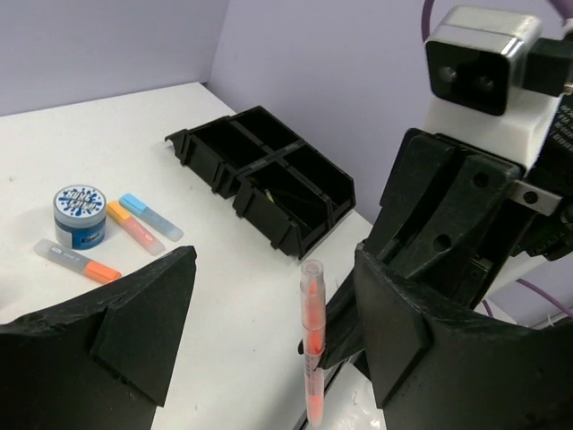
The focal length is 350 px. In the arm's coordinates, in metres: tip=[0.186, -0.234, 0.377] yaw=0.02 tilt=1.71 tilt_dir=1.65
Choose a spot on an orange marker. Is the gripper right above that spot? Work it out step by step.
Orange marker: at (313, 300)
Where the gripper would land: below the image
Offset right in the image ≈ 0.015 m
Offset up in the image ≈ -0.022 m (measured in the arm's xy plane; from this camera angle, the point appears above the landing spot)
Image right, in the arm's axes = (cos(yaw), sin(yaw)) = (cos(0.02), sin(0.02)) = (1.000, 0.020)
Image up, in the arm's axes = (-sin(yaw), cos(yaw)) = (-0.020, 1.000)
Move = offset right × image right + offset up × image up = 0.015 × (1.000, 0.020) + (-0.022) × (-0.020, 1.000) = (0.015, -0.022) m
Target = tip + move = (0.186, -0.234) + (0.015, -0.022) = (0.201, -0.256) m
Length of the move = √(0.015² + (-0.022)²) = 0.027 m
Lined up (within 0.02 m)? 0.027 ≥ 0.02, so no
